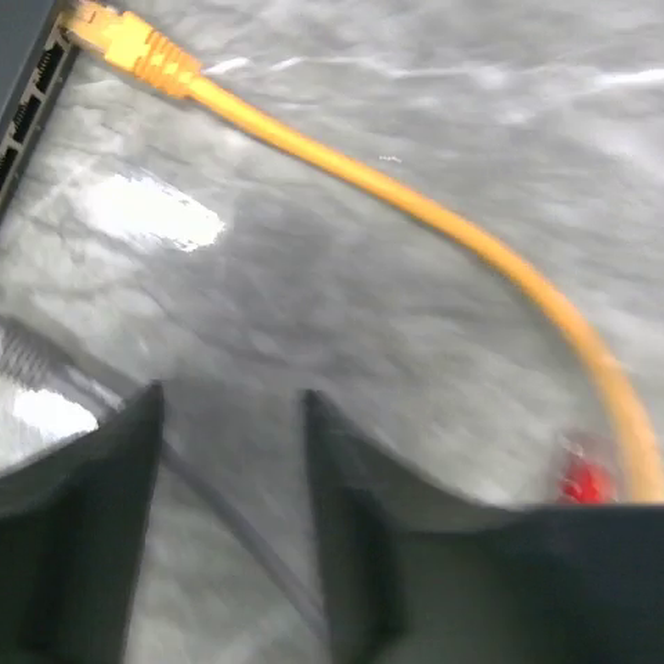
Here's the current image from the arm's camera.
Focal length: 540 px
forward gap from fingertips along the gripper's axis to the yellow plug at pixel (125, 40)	0.063 m.
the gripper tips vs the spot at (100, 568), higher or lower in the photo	Higher.
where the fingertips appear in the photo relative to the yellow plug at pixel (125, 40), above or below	Below.
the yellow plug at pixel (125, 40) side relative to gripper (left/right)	Left.
